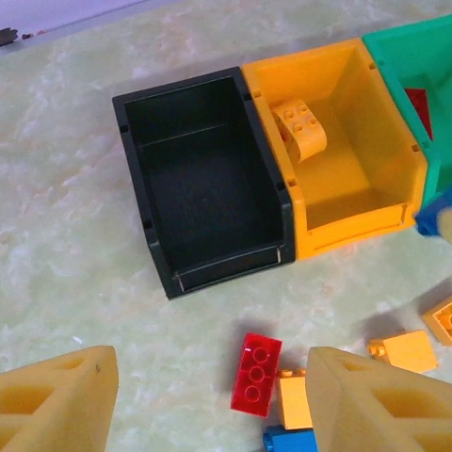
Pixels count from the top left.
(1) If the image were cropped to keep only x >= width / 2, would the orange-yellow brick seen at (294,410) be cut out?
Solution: no
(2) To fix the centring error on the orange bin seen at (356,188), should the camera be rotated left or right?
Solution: right
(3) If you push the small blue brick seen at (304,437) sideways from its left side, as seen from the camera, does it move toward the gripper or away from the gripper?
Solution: away from the gripper
